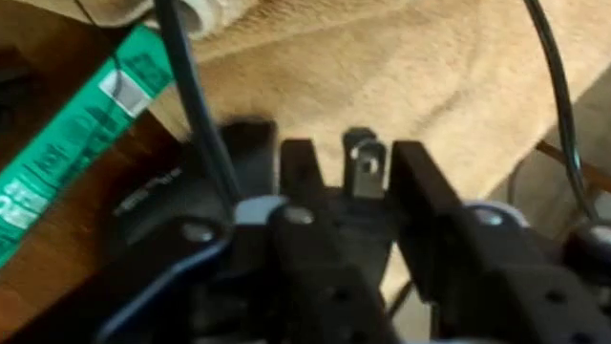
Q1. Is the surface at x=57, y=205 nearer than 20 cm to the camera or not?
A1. no

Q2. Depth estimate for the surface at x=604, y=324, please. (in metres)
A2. 0.099 m

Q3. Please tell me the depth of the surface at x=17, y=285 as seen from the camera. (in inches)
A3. 12.6 in

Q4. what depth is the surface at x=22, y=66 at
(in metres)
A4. 0.264 m

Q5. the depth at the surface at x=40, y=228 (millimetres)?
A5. 313 mm

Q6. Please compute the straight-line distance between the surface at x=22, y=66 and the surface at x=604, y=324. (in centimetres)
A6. 23.2 cm

